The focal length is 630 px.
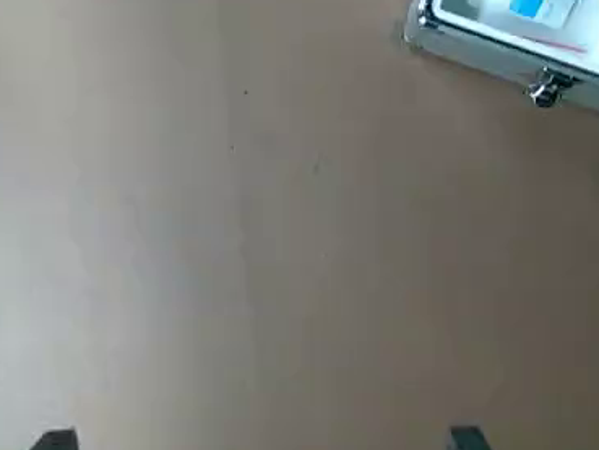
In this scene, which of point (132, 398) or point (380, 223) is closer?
point (380, 223)

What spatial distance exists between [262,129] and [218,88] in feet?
0.191

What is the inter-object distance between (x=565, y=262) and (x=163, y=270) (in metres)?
0.401

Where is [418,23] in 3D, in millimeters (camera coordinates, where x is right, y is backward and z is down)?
(97, -508, -164)

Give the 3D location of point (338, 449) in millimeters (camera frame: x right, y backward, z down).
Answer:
(40, -656, 233)

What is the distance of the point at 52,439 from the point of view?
13.8 cm

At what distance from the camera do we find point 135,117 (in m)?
0.621

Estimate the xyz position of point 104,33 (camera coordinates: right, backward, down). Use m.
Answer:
(-0.191, -0.611, -0.188)

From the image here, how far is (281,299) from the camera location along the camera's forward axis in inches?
25.10

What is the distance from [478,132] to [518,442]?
31.9cm

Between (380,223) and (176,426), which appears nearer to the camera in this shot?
(380,223)

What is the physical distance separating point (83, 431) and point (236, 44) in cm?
43.3

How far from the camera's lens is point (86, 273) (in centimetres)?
64.6

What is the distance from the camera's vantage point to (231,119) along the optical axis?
24.24 inches

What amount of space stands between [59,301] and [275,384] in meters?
0.239

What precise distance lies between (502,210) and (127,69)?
393 mm

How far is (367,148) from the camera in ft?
2.009

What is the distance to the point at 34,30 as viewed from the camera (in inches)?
24.19

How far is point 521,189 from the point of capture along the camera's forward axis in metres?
0.609

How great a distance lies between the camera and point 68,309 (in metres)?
0.652

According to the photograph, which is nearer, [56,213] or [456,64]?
[456,64]
